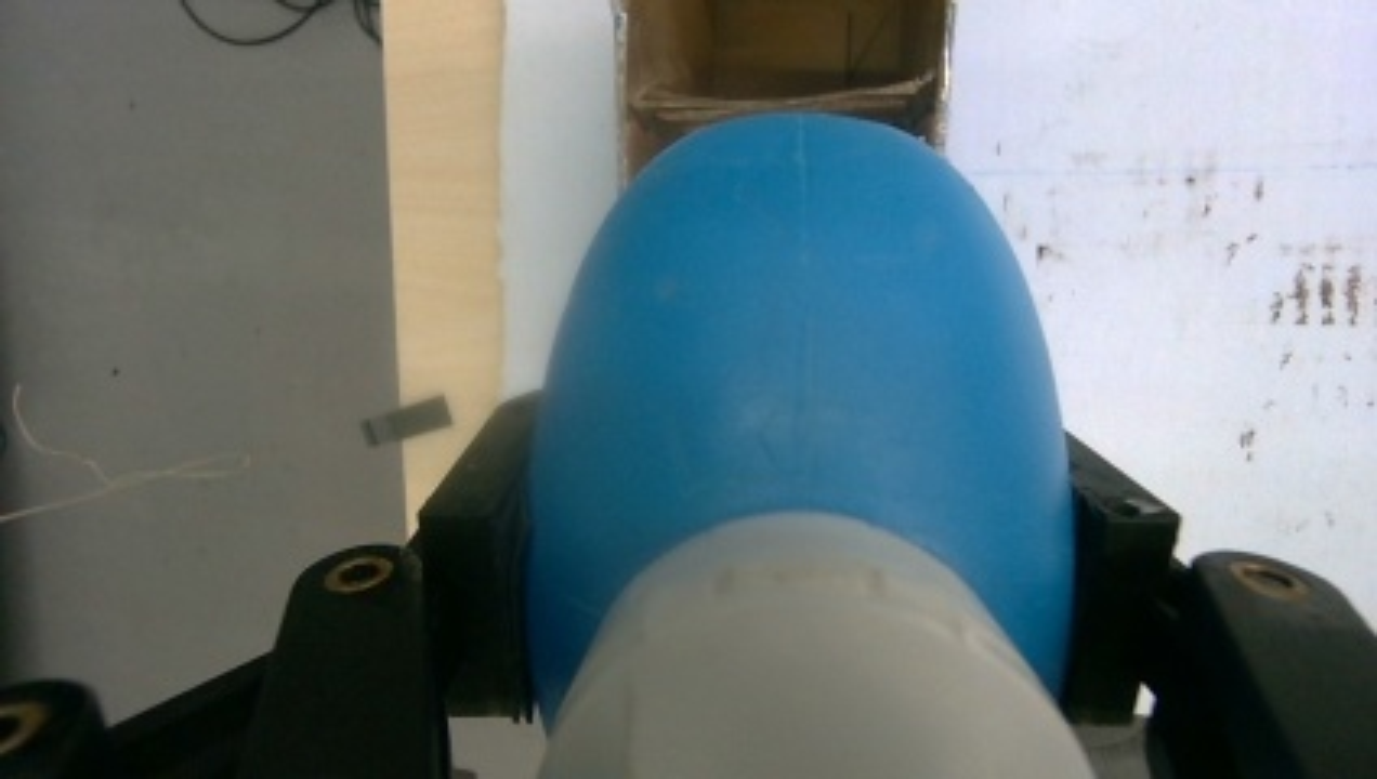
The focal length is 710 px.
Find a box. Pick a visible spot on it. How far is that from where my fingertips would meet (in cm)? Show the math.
Where the fingertips would meet: at (749, 437), depth ≈ 11.4 cm
Box: at (719, 56), depth ≈ 37.7 cm
Ahead = object depth - fingertip depth = 37.7 - 11.4 = 26.3 cm
Right of the fingertips ≈ 0.6 cm
Down from the fingertips ≈ -18.6 cm
Straight-line distance = sqrt(ahead^2 + right^2 + down^2) = sqrt(26.3^2 + 0.6^2 + (-18.6)^2) = 32.2 cm
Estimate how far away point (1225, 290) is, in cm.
35.7
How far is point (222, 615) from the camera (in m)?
1.294
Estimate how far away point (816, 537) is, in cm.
6.4
